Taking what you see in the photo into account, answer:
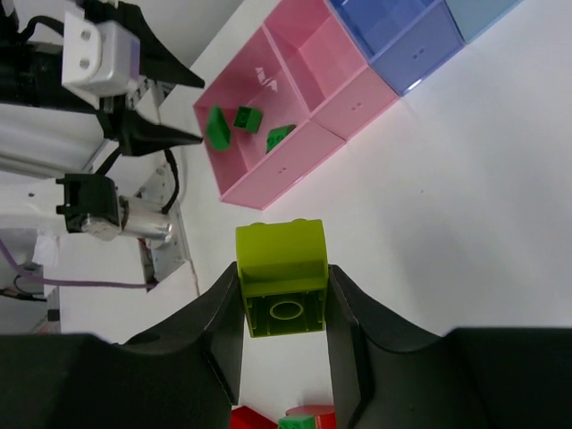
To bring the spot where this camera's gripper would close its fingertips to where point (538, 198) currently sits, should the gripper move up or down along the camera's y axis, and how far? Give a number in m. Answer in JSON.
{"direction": "up", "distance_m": 0.038}

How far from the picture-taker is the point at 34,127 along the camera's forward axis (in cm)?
76.8

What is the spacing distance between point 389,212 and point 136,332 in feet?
1.653

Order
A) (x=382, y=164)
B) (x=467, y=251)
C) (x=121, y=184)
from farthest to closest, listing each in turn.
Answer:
(x=121, y=184)
(x=382, y=164)
(x=467, y=251)

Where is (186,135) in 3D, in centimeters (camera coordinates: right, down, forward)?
(-11.4, -8.9, 37.6)

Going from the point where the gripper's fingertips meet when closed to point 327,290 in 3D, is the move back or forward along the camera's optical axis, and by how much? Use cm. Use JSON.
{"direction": "back", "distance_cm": 2.0}

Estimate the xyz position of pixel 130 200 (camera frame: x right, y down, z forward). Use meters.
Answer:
(-0.257, -0.029, 0.556)

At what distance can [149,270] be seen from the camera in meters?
0.616

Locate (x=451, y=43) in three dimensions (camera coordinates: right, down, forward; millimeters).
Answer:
(149, -164, 325)

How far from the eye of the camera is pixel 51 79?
0.295 m

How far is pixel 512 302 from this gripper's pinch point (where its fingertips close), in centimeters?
23.1

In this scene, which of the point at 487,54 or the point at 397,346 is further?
the point at 487,54

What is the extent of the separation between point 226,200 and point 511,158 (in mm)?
295

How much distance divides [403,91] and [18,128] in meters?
0.817

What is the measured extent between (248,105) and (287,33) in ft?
0.389

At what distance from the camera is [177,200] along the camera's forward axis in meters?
0.605

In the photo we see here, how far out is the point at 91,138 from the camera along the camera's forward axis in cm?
83.7

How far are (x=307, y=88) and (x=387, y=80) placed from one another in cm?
9.6

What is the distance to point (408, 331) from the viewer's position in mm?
76

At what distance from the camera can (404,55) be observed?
32.0cm

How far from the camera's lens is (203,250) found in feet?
1.781

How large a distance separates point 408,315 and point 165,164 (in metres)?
0.489

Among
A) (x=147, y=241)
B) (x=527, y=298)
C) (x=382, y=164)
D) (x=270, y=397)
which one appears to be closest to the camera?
(x=527, y=298)

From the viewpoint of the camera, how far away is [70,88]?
25.9 centimetres

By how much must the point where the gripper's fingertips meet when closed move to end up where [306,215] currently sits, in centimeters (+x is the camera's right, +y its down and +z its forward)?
(1.9, -2.5, 28.0)

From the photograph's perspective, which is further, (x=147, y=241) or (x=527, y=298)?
(x=147, y=241)

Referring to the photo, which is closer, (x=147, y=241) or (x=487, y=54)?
(x=487, y=54)
